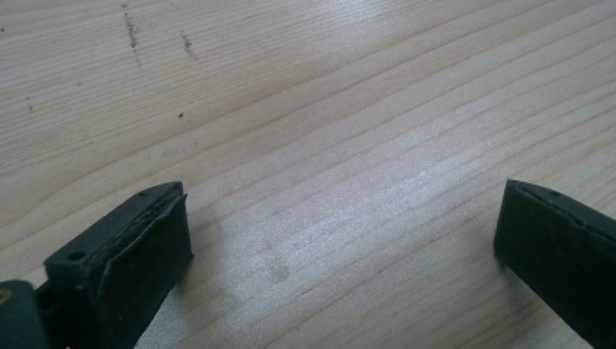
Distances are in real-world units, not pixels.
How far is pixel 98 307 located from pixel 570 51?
0.184m

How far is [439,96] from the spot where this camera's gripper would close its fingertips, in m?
0.057

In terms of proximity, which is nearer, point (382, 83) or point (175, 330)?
point (175, 330)

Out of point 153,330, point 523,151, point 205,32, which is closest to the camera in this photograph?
point 153,330

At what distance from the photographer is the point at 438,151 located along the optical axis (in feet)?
0.370

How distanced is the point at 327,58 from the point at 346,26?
21 mm

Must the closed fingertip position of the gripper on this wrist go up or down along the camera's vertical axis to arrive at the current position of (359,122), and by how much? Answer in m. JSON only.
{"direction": "up", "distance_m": 0.027}

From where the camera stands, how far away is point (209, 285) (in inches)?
3.72

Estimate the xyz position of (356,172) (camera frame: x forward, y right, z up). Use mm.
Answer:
(110, 17, 1)

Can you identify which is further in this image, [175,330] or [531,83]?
[531,83]

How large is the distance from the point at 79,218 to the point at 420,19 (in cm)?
15.7

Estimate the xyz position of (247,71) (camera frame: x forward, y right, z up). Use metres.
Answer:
(0.129, -0.025, 0.042)

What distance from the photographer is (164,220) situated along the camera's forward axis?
73mm

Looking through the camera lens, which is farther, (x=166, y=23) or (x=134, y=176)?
(x=166, y=23)

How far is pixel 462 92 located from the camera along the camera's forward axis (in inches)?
4.87

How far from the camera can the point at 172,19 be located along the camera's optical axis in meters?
0.142

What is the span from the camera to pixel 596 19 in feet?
0.463

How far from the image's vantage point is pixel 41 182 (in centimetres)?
10.9

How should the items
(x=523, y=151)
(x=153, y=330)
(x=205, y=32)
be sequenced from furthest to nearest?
(x=205, y=32), (x=523, y=151), (x=153, y=330)

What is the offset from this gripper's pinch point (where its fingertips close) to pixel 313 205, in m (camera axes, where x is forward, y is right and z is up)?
(-0.009, -0.008, -0.003)

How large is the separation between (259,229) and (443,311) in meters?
0.061

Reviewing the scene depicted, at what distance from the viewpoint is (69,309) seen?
53 mm

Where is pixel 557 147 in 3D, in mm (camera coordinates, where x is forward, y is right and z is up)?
(114, 91, 10)

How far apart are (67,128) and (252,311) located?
0.320 ft

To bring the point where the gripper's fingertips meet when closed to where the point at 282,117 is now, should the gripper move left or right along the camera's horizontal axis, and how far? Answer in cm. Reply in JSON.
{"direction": "left", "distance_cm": 1.9}

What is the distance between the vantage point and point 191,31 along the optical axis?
5.45 inches
